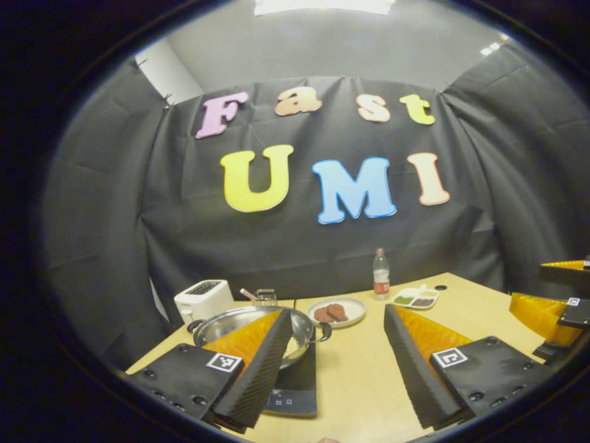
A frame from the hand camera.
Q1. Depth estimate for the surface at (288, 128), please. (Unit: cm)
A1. 92.7

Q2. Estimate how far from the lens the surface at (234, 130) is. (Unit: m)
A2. 0.951

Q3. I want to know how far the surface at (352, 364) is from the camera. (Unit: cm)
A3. 33.5

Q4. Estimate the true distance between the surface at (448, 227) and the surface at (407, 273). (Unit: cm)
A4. 33.5

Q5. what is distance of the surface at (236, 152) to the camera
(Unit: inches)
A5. 36.0

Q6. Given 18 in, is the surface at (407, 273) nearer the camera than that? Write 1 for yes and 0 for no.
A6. 0

